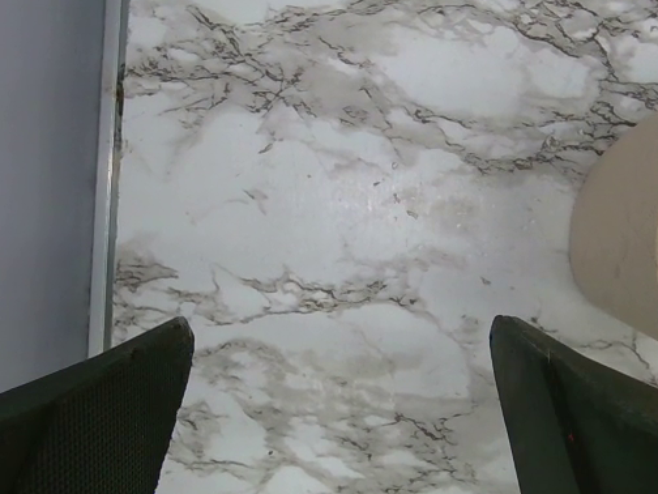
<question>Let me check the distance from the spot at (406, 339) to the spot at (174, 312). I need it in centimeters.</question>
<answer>13.8</answer>
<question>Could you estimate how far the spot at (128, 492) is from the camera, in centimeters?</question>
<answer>10.9</answer>
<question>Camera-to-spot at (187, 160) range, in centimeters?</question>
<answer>30.6</answer>
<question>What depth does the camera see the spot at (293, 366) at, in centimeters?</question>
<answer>29.4</answer>
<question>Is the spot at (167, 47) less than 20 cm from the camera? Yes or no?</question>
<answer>no</answer>
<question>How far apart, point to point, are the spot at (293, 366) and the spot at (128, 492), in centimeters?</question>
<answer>18.7</answer>
